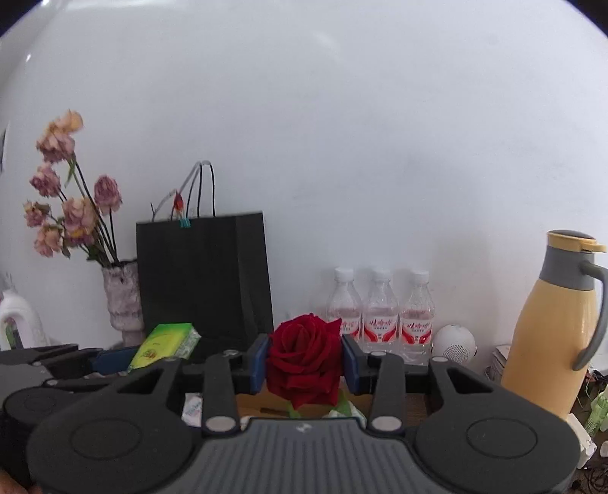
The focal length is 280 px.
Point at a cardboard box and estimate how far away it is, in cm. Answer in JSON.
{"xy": [265, 402], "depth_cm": 42.6}
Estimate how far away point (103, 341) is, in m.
0.734
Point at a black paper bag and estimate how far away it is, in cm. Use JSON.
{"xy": [205, 281], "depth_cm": 44.6}
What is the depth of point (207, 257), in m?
0.437
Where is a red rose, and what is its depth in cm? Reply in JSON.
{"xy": [304, 361], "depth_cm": 12.0}
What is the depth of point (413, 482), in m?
0.038
